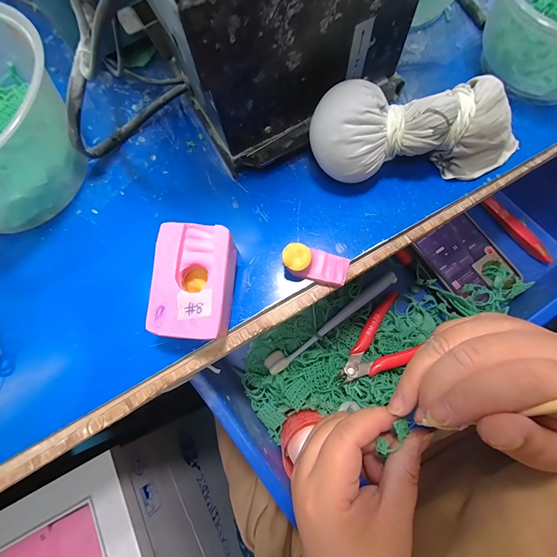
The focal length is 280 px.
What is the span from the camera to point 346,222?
0.680 ft

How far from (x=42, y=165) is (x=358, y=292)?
30.8 cm

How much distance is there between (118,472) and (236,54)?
1.343 feet

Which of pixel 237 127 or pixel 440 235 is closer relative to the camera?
pixel 237 127

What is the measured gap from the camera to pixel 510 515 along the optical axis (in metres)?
0.161

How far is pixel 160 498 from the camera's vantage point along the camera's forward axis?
1.164 feet

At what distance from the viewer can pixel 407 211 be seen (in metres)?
0.206

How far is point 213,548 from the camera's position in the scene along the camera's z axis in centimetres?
40.3

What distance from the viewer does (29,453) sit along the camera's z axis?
179mm

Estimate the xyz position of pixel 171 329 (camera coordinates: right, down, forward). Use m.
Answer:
(-0.064, 0.031, 0.166)

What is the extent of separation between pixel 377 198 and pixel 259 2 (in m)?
0.136

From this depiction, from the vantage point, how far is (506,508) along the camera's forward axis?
0.541 ft

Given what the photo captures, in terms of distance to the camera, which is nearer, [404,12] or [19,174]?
[404,12]

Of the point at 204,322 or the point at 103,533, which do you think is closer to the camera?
the point at 204,322

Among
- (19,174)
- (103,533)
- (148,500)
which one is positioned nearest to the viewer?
(19,174)

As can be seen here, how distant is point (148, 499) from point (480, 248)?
50.2cm

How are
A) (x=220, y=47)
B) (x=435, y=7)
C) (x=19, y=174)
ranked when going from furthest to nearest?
(x=435, y=7)
(x=19, y=174)
(x=220, y=47)

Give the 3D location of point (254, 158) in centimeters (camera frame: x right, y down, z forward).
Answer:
(-1.8, -9.2, 21.2)

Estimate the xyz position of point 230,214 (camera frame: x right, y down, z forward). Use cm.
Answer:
(-3.8, -5.0, 21.7)

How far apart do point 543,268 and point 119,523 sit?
55.5 centimetres

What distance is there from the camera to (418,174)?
21.3 centimetres

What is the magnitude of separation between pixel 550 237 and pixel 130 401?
46.8cm

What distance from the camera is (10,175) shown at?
20.5 cm
